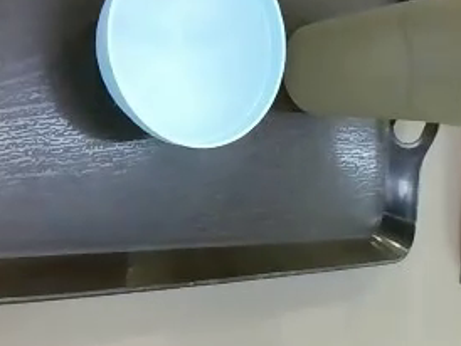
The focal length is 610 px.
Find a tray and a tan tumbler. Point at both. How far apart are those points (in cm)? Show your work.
Tray: pixel (47, 199), depth ≈ 32.5 cm
Tan tumbler: pixel (451, 56), depth ≈ 33.4 cm
Difference in the image plane ≈ 24.3 cm
Depth difference = 33.4 − 32.5 = 0.9 cm
Total distance = √(difference in the image plane² + depth difference²) = √(24.3² + 0.9²) = 24.3 cm
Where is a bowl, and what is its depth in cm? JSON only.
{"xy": [189, 22], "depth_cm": 34.4}
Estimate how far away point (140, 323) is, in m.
0.39
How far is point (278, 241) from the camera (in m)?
0.48
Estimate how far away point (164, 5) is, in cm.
33.2
